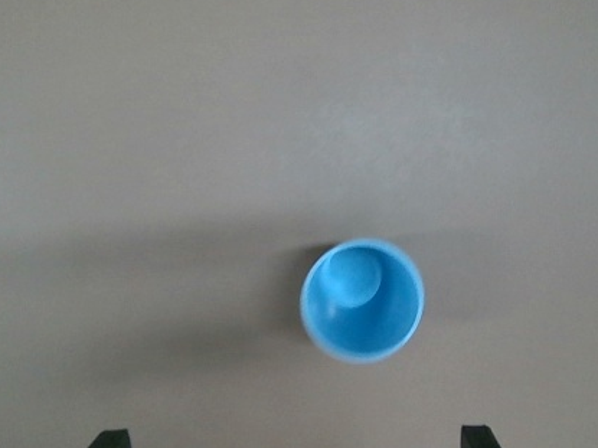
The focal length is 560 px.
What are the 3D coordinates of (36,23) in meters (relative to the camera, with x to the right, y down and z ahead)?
(-0.212, -0.162, 0.466)

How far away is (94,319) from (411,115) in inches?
12.58

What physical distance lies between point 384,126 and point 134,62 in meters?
0.212

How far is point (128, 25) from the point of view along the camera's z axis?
46.5cm

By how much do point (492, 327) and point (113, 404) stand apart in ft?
1.106

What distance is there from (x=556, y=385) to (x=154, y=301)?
0.363 metres

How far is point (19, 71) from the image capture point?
0.469 metres

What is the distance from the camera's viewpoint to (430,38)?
0.463 m

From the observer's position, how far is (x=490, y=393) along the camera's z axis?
0.485 metres

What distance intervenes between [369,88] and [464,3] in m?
0.107

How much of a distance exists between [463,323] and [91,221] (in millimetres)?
330

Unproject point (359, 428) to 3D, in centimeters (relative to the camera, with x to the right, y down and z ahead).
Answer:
(5.4, 18.2, 48.8)

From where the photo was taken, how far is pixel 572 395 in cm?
48.4

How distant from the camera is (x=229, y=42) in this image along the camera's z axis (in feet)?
1.526

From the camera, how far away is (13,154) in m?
0.474

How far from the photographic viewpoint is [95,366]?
48.7 centimetres

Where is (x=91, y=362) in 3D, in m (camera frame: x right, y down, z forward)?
(-0.177, 0.119, 0.486)

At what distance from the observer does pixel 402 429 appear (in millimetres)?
488
